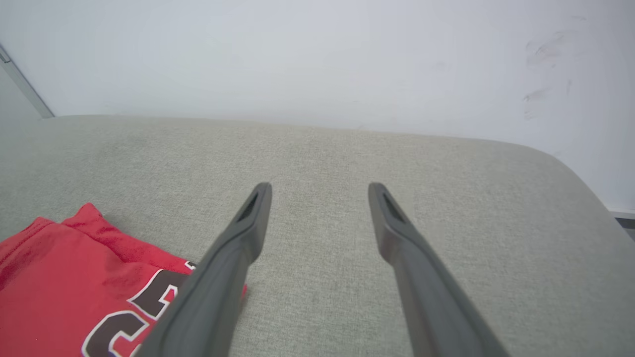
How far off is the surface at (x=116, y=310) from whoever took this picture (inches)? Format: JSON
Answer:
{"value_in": 7}
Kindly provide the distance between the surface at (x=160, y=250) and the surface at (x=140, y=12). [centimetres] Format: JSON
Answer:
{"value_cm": 60}
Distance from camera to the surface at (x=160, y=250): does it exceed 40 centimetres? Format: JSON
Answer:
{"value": false}
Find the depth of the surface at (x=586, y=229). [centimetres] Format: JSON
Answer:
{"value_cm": 26}
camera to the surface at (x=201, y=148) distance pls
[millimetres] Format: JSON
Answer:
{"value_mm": 380}
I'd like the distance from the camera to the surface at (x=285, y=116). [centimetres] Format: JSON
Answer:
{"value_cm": 64}
